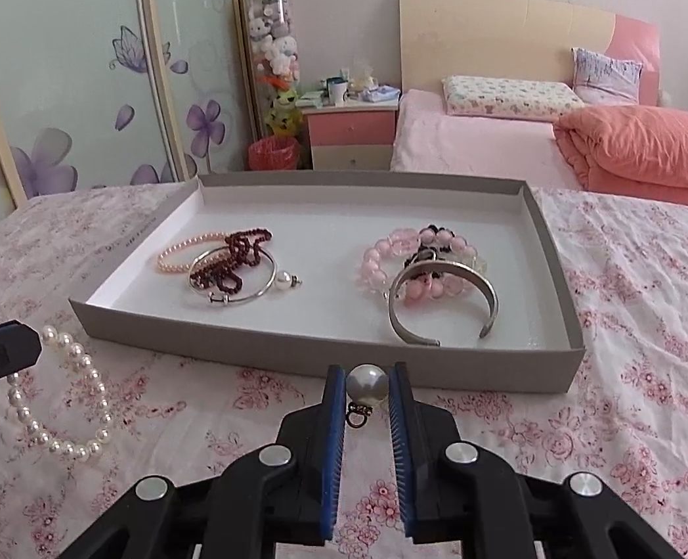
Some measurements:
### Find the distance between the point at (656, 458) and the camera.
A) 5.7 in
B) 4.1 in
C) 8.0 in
A

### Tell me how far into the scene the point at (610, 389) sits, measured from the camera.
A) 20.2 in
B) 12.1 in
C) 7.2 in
C

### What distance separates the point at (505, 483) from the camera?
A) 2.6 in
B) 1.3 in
A

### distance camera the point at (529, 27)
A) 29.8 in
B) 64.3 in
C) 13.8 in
B

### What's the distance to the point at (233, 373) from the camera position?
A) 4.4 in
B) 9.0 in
B

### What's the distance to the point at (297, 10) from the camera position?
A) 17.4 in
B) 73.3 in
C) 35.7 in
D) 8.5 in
B

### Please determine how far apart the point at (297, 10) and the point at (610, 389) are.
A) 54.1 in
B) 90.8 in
B

